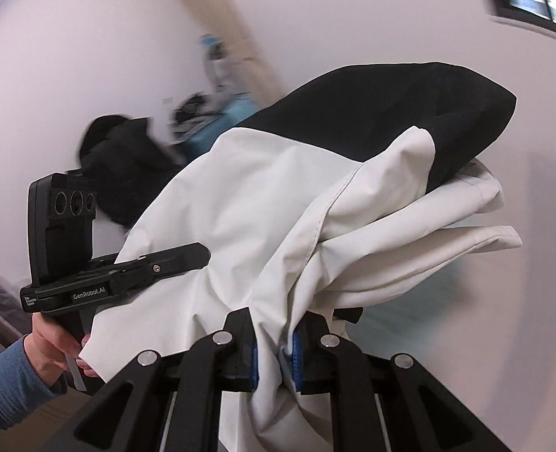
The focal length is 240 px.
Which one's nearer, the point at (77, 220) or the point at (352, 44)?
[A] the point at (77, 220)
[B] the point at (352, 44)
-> A
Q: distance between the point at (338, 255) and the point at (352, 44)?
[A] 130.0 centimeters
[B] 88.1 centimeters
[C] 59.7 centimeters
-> B
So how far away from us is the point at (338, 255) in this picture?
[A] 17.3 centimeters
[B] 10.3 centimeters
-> B
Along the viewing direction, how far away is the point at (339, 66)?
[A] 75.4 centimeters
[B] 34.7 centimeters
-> A
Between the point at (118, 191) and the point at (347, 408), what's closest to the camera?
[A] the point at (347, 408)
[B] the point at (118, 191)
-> A
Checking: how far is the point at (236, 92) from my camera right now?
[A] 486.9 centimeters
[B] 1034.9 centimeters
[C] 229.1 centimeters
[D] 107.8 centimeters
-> D
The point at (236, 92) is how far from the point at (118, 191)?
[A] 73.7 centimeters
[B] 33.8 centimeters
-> A
